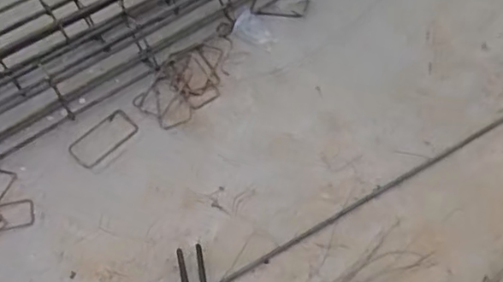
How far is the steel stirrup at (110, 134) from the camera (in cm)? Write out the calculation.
Opposite edges: (75, 161), (129, 117)
Real size ~ 16.8 cm
Size in the image = sqrt((129 - 75)**2 + (161 - 117)**2) = 70 px
Focal length ~ 580 px
Distance = focal length * real size / size in the image = 580 * 16.8 / 70 = 139.2 cm
